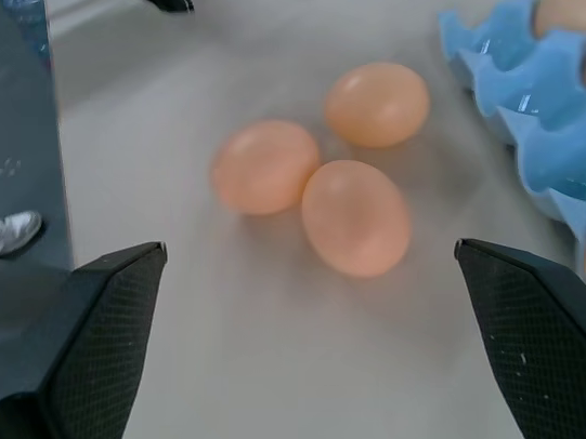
Give me the range from the camera to the spot at column 457, row 154.
A. 33.3 inches
B. 16.6 inches
C. 8.3 inches
Answer: C
In this photo, does the spot at column 132, row 347 lie less than 2 inches from the point the shot was taken from?
A. Yes
B. No
Answer: B
For this image, determine the depth of the spot at column 270, row 168.
A. 4.8 inches
B. 6.9 inches
C. 3.4 inches
Answer: B
How far back from the lens is the spot at column 153, row 291?
A. 7.0 inches
B. 3.7 inches
Answer: B
Tell me how far into the scene the spot at column 0, row 292 sits, measured from the camera.
A. 14.2 inches
B. 5.8 inches
C. 9.0 inches
D. 22.2 inches
Answer: A
camera-to-spot at column 458, row 37 minus camera-to-spot at column 479, row 222?
A. 2.5 inches
B. 1.7 inches
Answer: B
